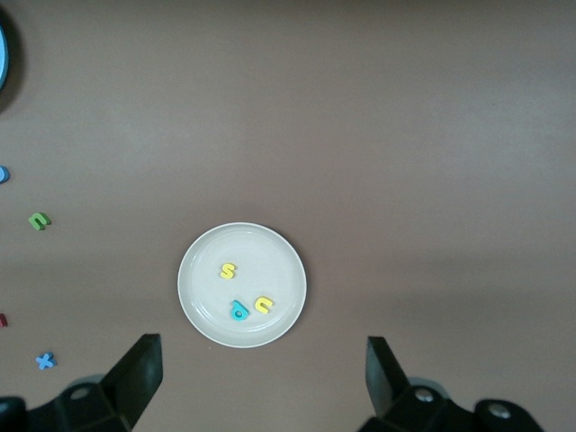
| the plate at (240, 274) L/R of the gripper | Left. |
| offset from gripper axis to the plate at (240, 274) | Left: 6cm, down: 8cm. |
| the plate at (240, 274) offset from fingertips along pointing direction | 38cm. |
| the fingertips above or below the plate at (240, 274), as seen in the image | Below. |
